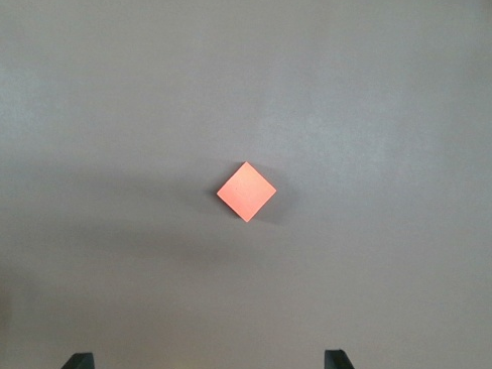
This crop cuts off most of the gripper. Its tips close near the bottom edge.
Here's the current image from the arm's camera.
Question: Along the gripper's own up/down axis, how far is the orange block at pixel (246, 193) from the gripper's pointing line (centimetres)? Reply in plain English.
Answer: That's 4.6 centimetres up, gripper frame.

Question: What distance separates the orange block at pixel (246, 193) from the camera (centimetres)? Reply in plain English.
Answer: It's roughly 54.4 centimetres from the lens.

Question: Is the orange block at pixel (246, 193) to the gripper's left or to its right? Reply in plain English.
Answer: The answer is right.

